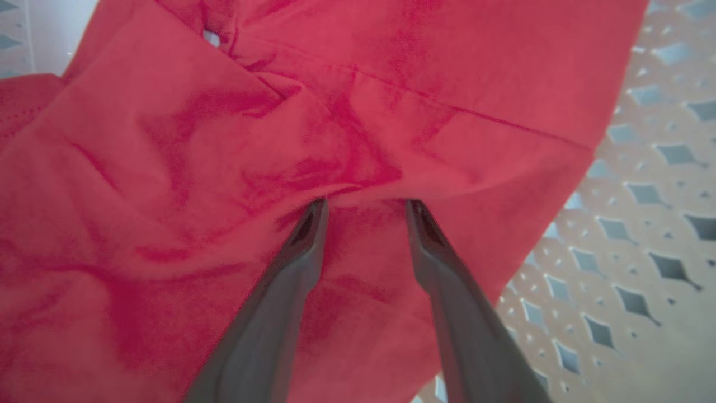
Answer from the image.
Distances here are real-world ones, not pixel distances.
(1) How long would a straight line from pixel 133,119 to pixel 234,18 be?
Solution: Pixel 133,119 and pixel 234,18 are 4.8 centimetres apart.
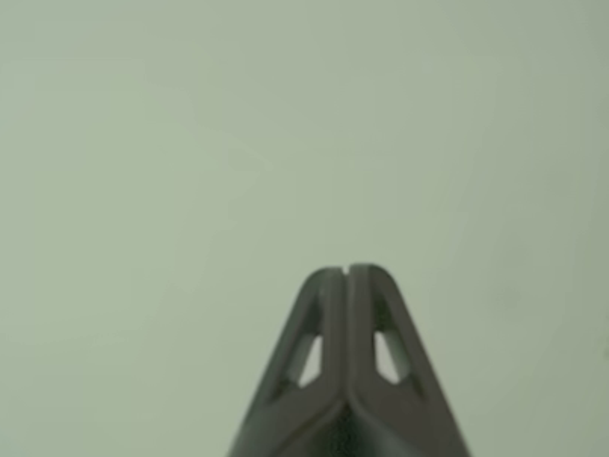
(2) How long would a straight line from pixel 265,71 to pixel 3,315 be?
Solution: Pixel 265,71 and pixel 3,315 are 37.8 centimetres apart.
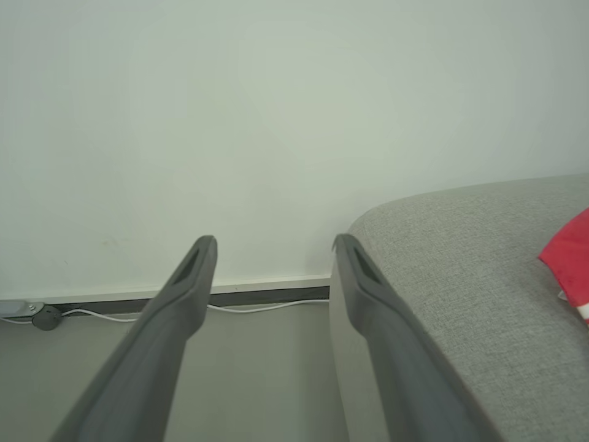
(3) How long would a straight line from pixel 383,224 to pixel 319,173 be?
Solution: Pixel 383,224 and pixel 319,173 are 21.3 centimetres apart.
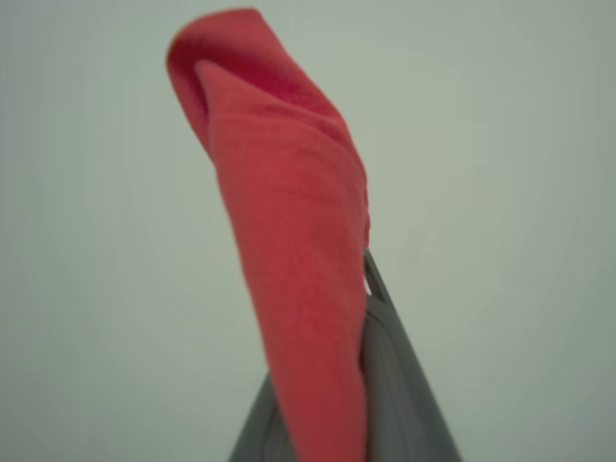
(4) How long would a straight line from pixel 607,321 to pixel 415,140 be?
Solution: Pixel 607,321 and pixel 415,140 are 35.6 centimetres apart.
